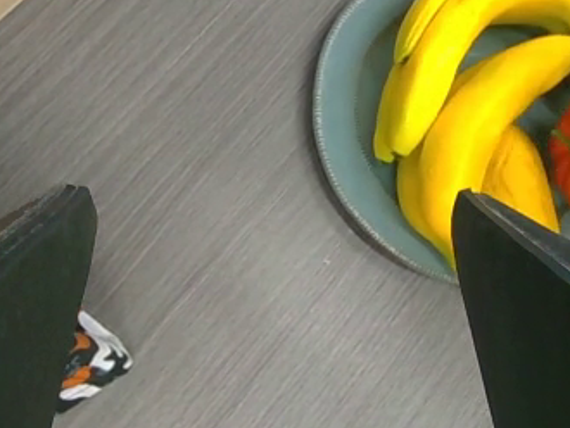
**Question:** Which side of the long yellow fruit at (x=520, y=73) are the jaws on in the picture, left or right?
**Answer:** left

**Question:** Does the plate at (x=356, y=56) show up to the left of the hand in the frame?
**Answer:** no

